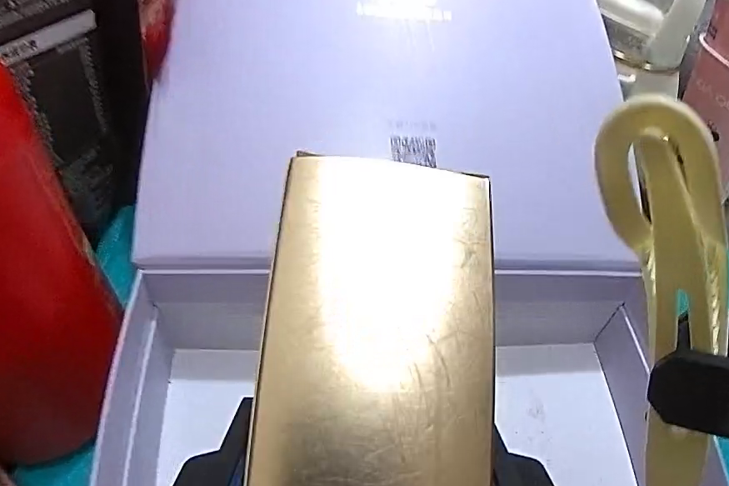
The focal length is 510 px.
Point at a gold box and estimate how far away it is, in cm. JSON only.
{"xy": [366, 480], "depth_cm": 8.2}
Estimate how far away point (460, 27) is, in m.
0.22
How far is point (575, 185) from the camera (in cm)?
20.8
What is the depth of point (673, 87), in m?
0.25
